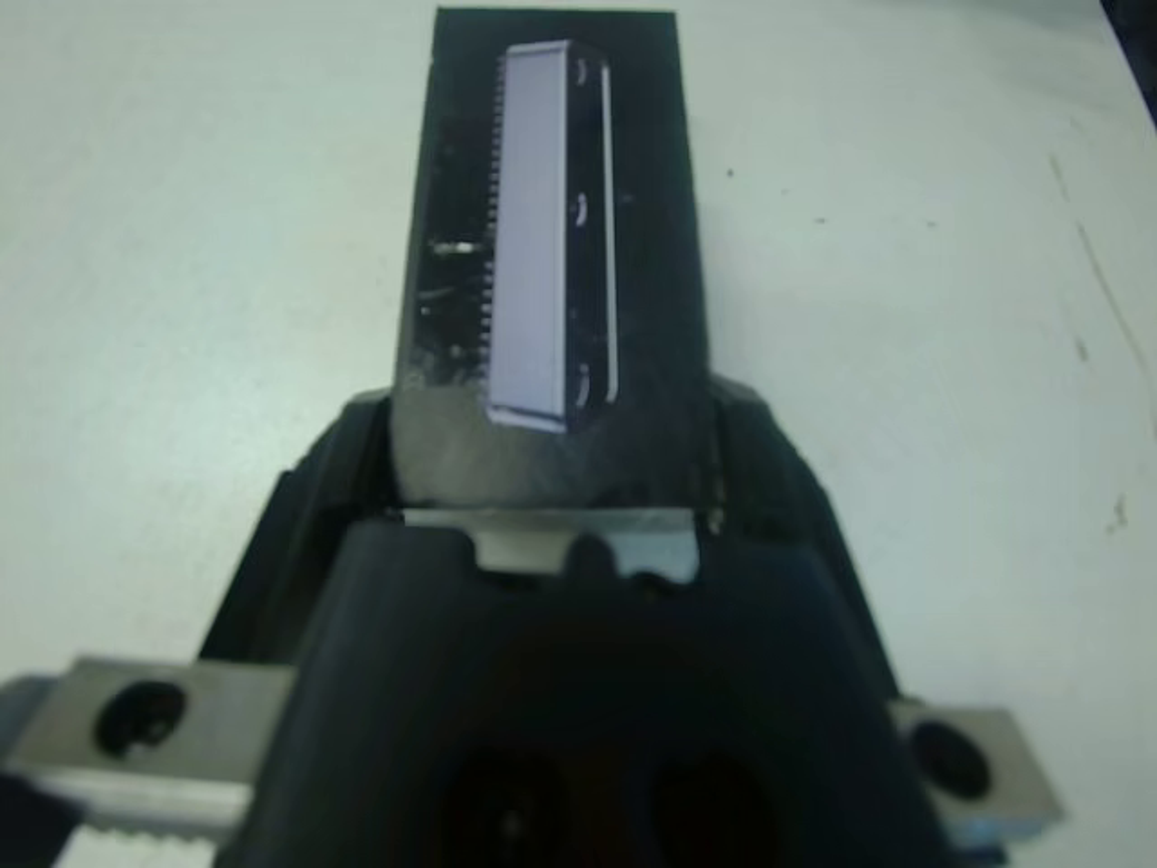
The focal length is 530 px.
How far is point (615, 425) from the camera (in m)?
0.09
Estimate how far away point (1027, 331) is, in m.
0.16
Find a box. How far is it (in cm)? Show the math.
Location: (552, 378)
Edges: (409, 258), (698, 258)
Apparent size = 698 - 409 = 289 px
Physical size: about 5.4 cm
Depth = focal length * physical size / apparent size = 530 * 5.4 / 289 = 9.9 cm
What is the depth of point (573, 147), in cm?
10.4
